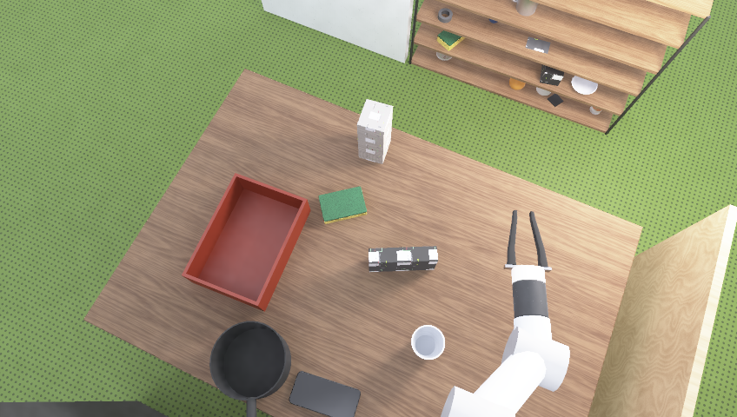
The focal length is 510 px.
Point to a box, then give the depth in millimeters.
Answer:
(375, 131), 1248 millimeters

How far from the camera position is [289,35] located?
7.598ft

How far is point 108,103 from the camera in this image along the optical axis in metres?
2.198

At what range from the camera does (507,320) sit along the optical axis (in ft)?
4.127

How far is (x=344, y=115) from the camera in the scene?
4.792 feet

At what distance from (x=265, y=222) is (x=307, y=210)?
0.391 ft

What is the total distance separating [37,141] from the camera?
7.014 feet

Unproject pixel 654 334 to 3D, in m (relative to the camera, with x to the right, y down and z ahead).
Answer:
(0.673, 0.297, 1.205)

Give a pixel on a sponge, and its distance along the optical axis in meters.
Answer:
(342, 205), 1.339 meters

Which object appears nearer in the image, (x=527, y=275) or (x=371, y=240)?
(x=527, y=275)

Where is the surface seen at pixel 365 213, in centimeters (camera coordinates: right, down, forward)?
(-0.8, 1.3, 134.1)

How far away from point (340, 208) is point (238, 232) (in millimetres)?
273

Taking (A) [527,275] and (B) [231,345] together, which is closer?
(A) [527,275]

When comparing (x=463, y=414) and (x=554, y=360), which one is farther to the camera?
(x=554, y=360)

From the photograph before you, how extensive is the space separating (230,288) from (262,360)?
196mm

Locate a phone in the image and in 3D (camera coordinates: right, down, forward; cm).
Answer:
[324,395], at (-10.2, 43.5, 119.3)

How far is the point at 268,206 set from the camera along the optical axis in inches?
53.67

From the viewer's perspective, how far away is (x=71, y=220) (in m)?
2.015

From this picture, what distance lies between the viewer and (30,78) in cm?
224.6

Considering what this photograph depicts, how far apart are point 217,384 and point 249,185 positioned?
49.3cm
